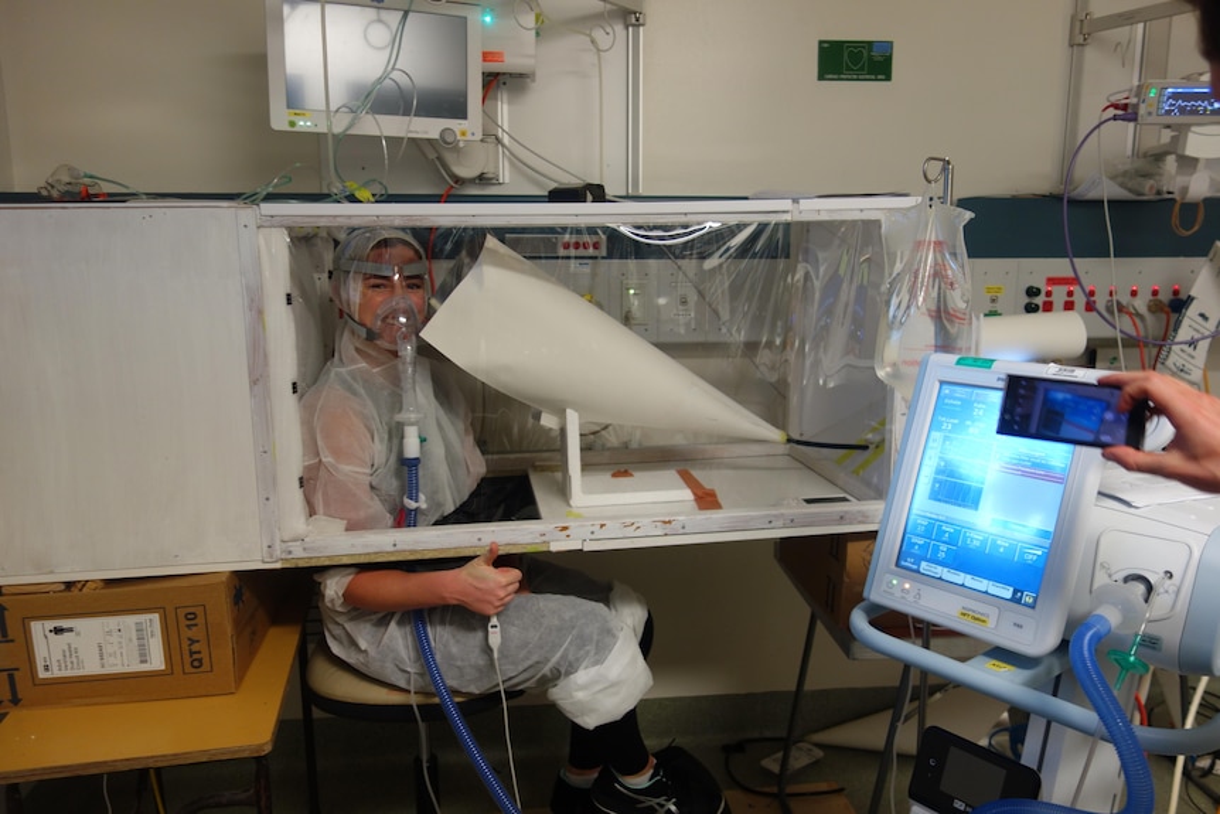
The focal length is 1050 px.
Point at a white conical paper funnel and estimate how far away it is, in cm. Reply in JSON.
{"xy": [573, 356], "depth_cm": 175.2}
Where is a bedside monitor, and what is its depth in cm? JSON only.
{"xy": [984, 513], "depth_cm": 135.0}
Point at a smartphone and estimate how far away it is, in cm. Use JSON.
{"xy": [1069, 412], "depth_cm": 122.2}
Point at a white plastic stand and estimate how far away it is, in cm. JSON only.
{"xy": [610, 480], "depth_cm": 194.5}
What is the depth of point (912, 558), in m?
1.400
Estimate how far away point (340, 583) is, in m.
1.670
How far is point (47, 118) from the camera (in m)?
2.037
